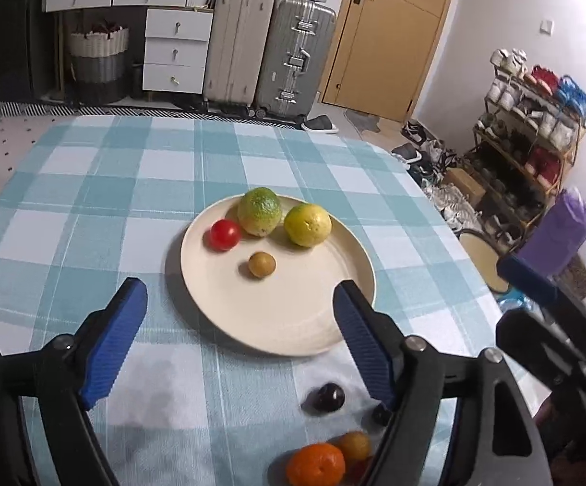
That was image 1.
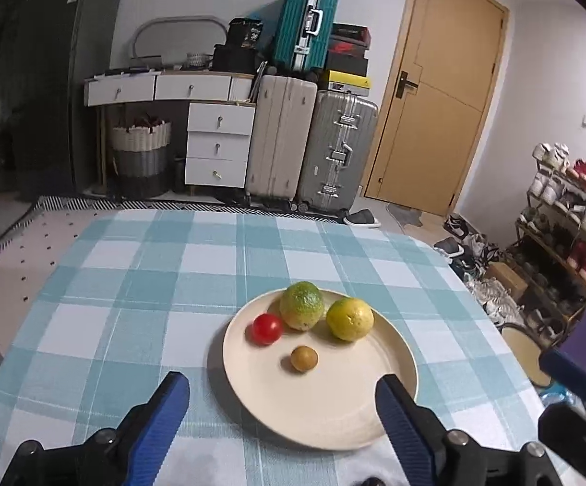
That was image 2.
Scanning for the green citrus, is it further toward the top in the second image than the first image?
no
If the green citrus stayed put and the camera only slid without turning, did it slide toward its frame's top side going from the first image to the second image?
yes
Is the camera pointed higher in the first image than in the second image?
no
